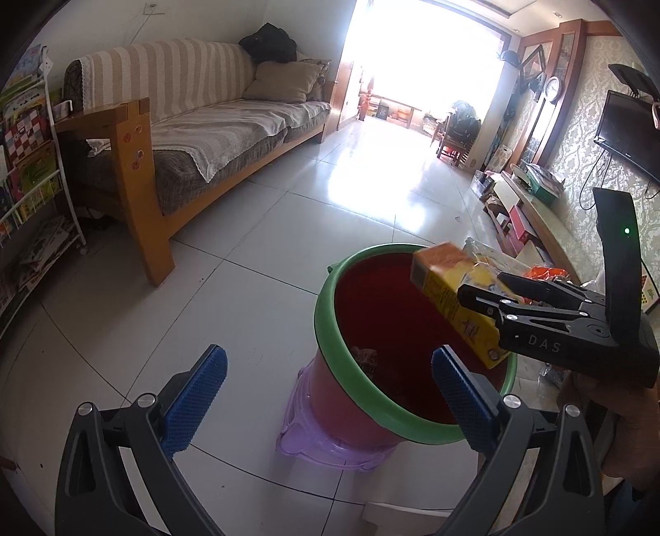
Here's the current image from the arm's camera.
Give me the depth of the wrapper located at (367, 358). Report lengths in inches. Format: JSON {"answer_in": 14.8}
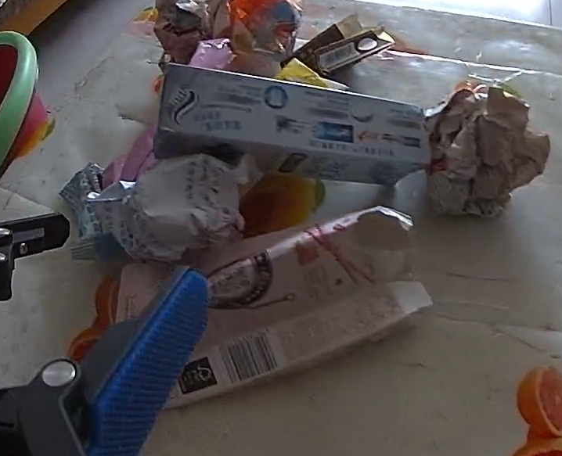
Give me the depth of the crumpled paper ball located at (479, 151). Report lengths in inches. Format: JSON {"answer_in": 9.3}
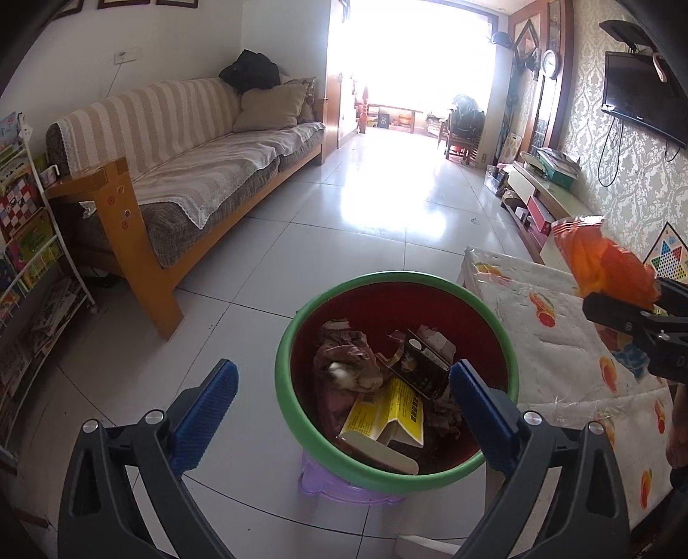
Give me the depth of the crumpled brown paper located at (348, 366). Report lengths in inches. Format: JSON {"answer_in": 10.7}
